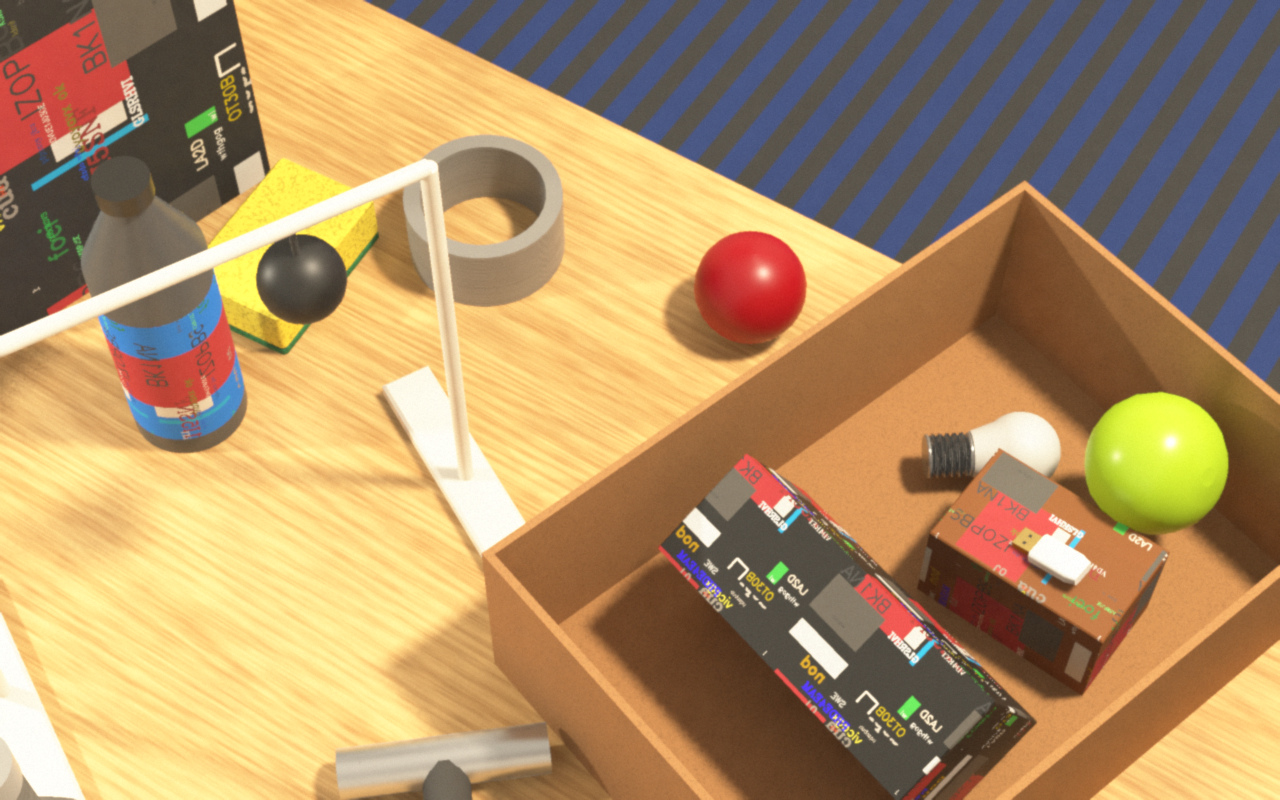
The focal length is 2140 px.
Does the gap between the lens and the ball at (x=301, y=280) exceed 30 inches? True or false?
True
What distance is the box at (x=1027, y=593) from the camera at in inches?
43.9 inches
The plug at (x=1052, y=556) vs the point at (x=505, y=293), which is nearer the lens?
The plug at (x=1052, y=556)
